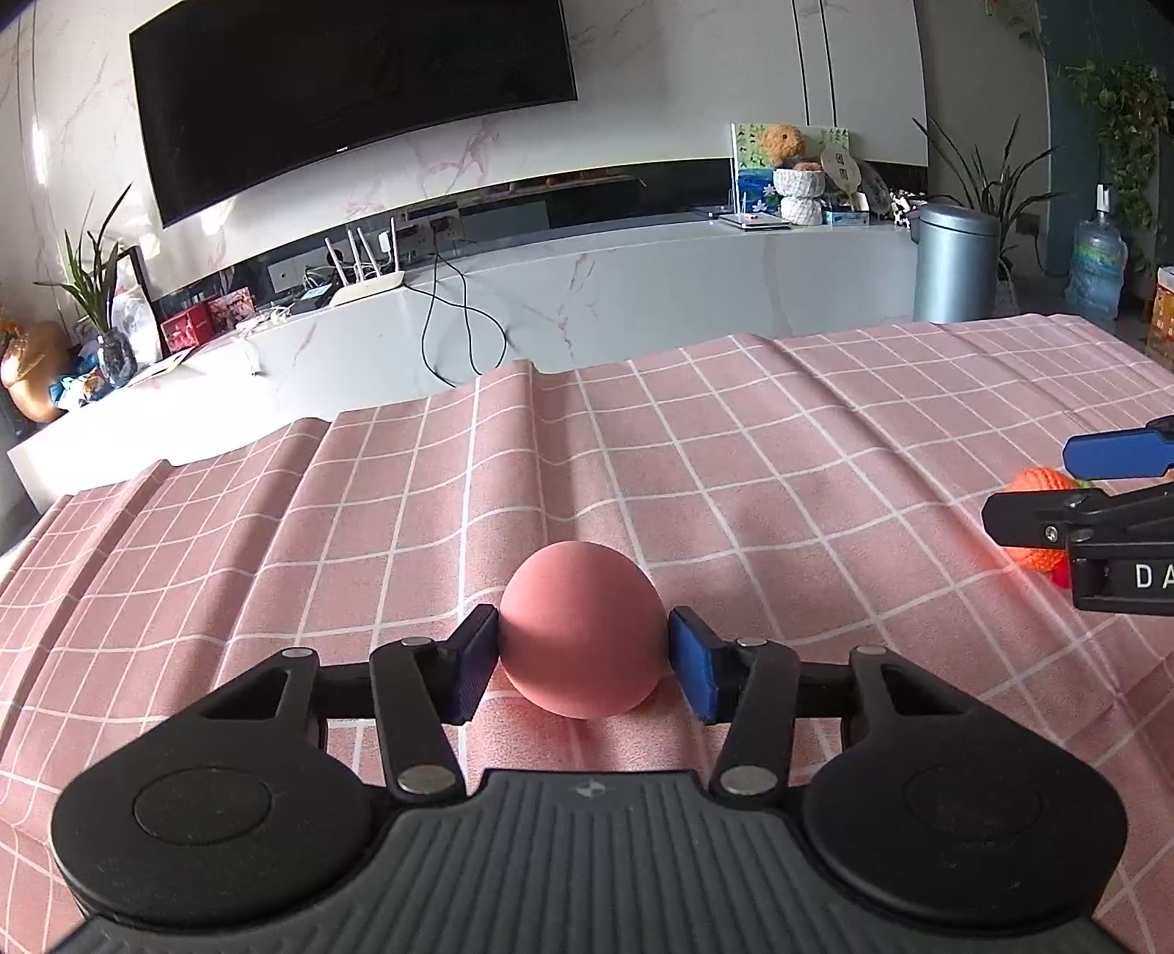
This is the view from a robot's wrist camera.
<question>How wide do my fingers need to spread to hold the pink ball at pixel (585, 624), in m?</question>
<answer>0.043 m</answer>
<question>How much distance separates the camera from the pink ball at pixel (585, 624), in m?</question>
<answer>0.128 m</answer>
